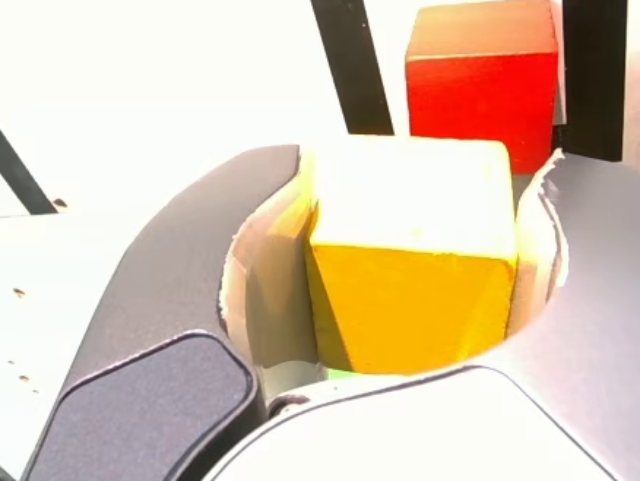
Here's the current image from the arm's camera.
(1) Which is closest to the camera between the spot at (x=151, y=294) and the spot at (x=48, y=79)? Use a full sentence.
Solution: For the spot at (x=151, y=294) versus the spot at (x=48, y=79), closer to the camera is the spot at (x=151, y=294).
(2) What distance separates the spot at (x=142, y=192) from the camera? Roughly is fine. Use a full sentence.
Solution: The estimated depth of the spot at (x=142, y=192) from the camera is 27 centimetres.
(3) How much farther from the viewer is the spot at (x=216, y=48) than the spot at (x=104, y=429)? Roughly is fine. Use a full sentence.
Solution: Relative to the spot at (x=104, y=429), the spot at (x=216, y=48) is further back by 15 centimetres.
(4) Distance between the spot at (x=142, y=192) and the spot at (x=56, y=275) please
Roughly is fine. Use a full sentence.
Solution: The actual distance between the spot at (x=142, y=192) and the spot at (x=56, y=275) is close to 11 centimetres.
